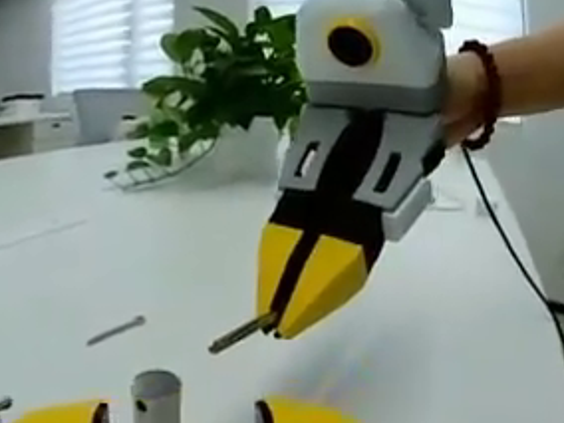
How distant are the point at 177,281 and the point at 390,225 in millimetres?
253

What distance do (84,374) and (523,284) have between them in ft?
1.545

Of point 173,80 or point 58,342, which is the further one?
point 173,80

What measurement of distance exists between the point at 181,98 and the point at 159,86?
0.053 meters

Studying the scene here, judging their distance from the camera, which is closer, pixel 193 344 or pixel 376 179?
pixel 376 179

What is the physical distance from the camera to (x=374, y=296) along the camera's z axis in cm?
39.3

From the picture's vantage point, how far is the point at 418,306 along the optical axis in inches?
14.90

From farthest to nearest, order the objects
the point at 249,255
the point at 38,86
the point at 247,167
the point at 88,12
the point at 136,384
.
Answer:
the point at 38,86, the point at 88,12, the point at 247,167, the point at 249,255, the point at 136,384

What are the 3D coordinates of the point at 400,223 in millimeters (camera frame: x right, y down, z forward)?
(54, 5, 185)

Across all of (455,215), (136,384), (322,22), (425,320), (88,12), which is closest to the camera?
(136,384)

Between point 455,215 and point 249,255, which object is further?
point 455,215

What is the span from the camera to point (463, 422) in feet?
0.743

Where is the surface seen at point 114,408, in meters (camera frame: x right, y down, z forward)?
(-0.091, 0.115, 0.209)

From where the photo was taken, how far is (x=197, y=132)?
78.3 cm

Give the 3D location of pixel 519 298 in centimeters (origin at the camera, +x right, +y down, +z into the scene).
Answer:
(27.1, 9.1, 40.8)

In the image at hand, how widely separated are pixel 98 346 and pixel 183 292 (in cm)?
10.8

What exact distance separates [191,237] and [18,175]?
524mm

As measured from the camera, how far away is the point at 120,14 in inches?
134.03

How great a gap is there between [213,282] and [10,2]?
19.308 feet

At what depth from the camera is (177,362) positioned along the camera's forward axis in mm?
262

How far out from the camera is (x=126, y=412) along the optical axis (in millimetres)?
208

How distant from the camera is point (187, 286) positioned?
37.2cm

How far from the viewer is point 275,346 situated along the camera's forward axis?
0.298 metres
